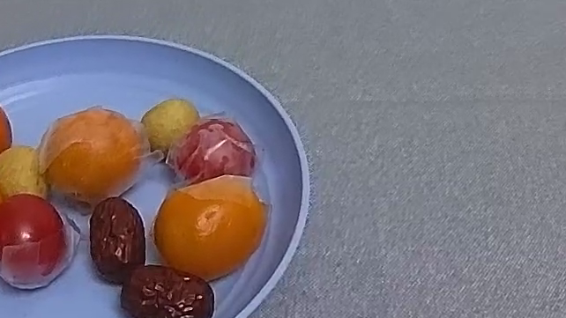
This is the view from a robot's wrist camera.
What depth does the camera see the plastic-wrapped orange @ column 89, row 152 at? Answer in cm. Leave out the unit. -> 26
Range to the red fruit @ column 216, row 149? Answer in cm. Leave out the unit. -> 26
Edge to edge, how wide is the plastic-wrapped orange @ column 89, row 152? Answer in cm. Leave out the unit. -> 4
